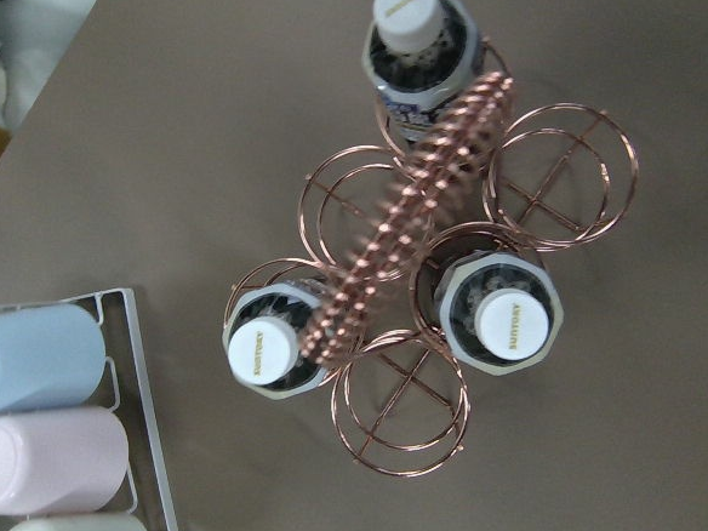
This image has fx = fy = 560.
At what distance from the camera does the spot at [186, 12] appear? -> 50.2 cm
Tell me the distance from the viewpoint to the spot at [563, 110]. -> 45.0 cm
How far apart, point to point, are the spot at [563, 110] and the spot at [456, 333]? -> 25.7 cm
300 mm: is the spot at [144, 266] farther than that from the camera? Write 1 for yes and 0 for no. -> 1
